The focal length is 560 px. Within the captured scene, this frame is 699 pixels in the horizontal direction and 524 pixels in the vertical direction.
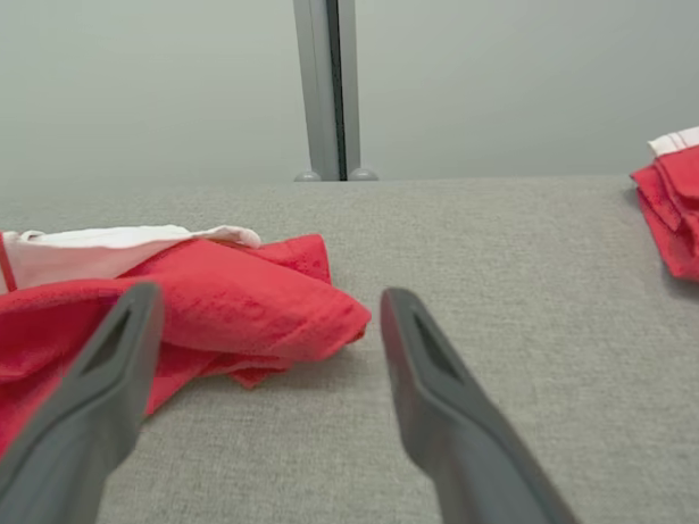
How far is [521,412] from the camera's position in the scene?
0.211 metres

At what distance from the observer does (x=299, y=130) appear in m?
0.671

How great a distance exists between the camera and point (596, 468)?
0.193 metres

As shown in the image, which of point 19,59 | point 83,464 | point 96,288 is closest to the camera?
point 83,464

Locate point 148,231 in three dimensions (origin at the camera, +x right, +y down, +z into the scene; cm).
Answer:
(-8.2, -1.3, 21.9)

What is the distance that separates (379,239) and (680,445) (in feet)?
0.562

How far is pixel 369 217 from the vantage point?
0.348m

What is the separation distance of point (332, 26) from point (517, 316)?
46.9 centimetres

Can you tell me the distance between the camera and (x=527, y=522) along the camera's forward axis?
2.58 inches

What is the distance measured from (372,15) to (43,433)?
0.603 m

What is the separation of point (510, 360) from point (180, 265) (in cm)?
13.8

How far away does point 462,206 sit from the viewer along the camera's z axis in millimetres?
360

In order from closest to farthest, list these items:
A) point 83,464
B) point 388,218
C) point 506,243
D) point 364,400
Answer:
point 83,464, point 364,400, point 506,243, point 388,218

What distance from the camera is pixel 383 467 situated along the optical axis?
0.192 m

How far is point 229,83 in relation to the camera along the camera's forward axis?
2.118ft

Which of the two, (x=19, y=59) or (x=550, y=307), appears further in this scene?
(x=19, y=59)

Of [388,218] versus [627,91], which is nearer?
[388,218]

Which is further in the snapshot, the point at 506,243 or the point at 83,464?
the point at 506,243

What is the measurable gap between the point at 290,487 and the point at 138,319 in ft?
0.389

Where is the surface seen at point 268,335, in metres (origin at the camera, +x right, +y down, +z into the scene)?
(-0.030, 0.027, 0.203)

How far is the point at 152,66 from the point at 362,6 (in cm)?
25.4

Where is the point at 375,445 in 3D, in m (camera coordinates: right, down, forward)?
(0.009, 0.065, 0.200)

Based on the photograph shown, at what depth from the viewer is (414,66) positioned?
621 mm
